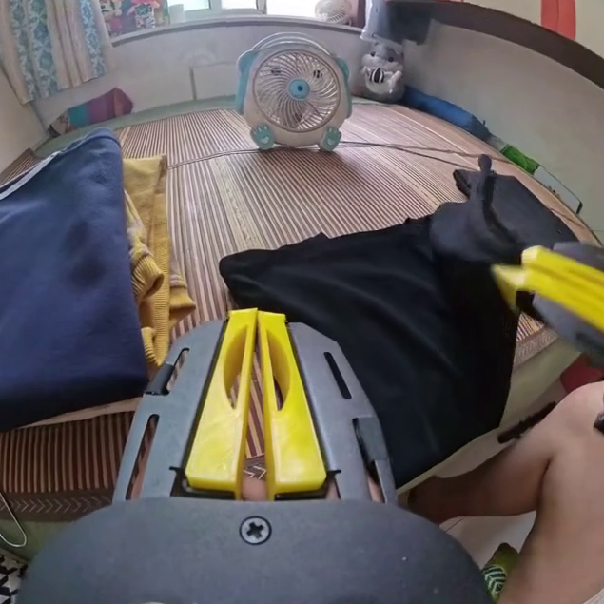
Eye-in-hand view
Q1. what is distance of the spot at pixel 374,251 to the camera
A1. 46.6 centimetres

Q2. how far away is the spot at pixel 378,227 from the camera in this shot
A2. 54.2 centimetres

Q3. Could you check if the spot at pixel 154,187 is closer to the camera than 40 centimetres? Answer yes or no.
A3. yes

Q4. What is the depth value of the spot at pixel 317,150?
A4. 78.4 centimetres

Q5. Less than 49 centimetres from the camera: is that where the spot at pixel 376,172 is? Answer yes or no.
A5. no

